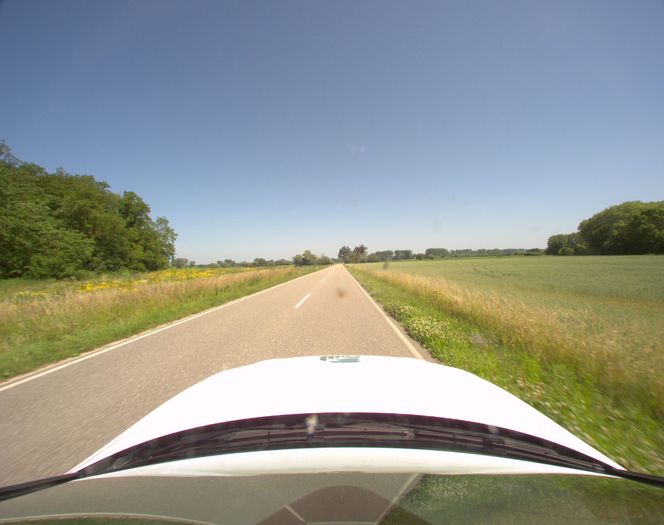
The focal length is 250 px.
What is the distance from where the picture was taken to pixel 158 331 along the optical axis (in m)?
5.92

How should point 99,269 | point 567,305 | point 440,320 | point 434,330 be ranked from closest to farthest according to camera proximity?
point 434,330 → point 440,320 → point 567,305 → point 99,269

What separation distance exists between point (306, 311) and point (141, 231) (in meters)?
76.4

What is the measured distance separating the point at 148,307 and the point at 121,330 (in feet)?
11.4

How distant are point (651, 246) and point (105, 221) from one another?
13774 cm

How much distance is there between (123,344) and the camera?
4994mm

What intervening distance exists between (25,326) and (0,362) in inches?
165

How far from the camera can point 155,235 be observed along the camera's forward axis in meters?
59.9

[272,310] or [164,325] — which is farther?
[272,310]

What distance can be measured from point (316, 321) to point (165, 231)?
264 feet

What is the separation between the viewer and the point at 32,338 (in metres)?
6.73

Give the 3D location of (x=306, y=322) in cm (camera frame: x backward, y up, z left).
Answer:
(-636, -156, 77)

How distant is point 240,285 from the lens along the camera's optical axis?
16.9 m

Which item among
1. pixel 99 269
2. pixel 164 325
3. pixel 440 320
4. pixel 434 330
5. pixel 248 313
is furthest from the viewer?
pixel 99 269

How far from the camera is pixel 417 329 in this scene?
5.15 meters

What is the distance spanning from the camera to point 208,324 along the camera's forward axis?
645 cm

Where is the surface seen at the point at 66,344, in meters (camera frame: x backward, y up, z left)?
(-5.00, -1.66, 5.43)

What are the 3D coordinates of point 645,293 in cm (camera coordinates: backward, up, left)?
(-1274, -164, -1583)

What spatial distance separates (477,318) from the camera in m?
6.11

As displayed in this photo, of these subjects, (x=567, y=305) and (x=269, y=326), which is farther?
(x=567, y=305)

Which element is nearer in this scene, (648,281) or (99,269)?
(648,281)

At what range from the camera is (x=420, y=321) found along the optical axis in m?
5.47

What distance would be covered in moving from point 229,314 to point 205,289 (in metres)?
6.58
